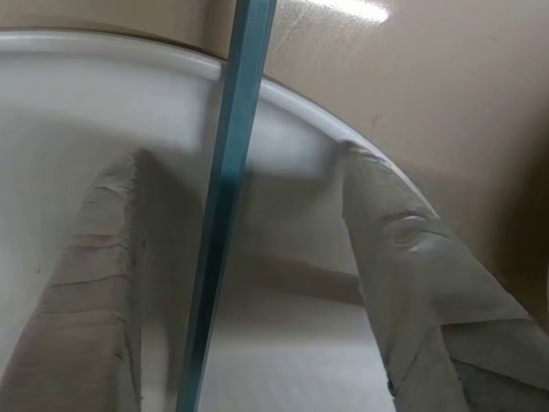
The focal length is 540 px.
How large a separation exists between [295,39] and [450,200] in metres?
0.065

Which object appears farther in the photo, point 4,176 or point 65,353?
point 4,176

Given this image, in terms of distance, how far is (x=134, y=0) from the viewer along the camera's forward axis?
0.375ft

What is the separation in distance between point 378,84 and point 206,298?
0.071m

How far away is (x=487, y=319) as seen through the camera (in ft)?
0.307

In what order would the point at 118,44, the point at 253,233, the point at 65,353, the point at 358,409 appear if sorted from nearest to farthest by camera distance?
1. the point at 65,353
2. the point at 118,44
3. the point at 253,233
4. the point at 358,409

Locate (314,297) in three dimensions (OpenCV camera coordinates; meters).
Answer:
(0.011, 0.027, 0.167)

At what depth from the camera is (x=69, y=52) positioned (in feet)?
0.376

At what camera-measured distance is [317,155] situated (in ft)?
0.473

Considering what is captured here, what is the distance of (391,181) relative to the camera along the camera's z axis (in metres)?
0.132

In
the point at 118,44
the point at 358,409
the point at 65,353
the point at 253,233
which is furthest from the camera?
the point at 358,409

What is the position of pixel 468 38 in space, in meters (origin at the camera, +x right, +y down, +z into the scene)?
(0.047, -0.041, 0.138)

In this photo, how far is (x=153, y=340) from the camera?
0.523 ft

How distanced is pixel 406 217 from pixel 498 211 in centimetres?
5.7

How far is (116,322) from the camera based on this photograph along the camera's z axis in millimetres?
86

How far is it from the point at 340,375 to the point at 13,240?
0.113m

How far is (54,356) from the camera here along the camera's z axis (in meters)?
0.080

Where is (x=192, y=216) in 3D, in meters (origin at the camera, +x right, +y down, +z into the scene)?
(-0.022, 0.003, 0.144)

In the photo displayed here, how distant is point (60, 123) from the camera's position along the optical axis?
4.86 inches

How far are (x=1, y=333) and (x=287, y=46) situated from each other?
112 millimetres

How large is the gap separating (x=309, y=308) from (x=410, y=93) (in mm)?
69

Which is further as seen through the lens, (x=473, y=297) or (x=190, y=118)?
(x=190, y=118)

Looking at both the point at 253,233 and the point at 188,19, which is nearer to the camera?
the point at 188,19
